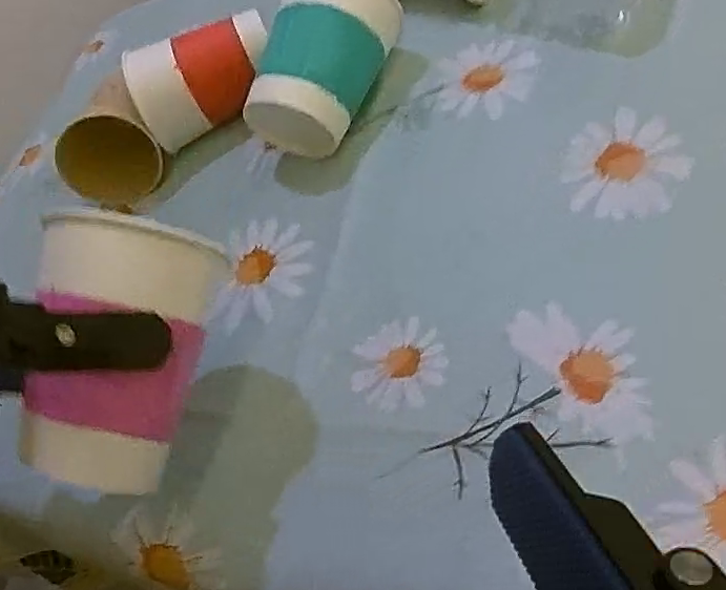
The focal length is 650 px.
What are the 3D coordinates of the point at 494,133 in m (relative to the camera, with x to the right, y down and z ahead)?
(0.067, -0.078, 0.308)

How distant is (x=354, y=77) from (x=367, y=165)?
47 millimetres

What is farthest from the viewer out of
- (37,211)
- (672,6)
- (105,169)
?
(37,211)

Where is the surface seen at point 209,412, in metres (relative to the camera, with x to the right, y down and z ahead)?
(-0.069, 0.054, 0.286)

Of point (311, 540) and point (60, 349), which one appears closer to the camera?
point (60, 349)

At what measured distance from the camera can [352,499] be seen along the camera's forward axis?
236 millimetres

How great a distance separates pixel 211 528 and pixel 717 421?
0.199 metres

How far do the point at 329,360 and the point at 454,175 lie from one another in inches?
4.17

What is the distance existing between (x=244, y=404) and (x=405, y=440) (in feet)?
0.259

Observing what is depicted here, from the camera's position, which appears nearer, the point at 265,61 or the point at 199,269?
the point at 199,269

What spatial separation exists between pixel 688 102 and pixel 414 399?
0.186 metres

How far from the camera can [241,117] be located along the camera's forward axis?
0.407 m

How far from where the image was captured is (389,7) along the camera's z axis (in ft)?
1.096

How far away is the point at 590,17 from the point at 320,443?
262 mm

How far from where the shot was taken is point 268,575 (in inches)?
9.06

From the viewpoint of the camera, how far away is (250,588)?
0.754 ft

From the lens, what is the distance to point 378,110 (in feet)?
1.150

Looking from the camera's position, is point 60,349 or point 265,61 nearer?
point 60,349

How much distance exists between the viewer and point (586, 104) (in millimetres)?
292

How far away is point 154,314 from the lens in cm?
19.9

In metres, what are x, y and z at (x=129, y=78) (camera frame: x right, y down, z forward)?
(-0.139, -0.133, 0.359)

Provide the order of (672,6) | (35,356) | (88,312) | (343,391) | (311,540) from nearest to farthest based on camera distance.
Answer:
1. (35,356)
2. (88,312)
3. (311,540)
4. (343,391)
5. (672,6)

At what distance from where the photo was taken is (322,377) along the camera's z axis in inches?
10.73
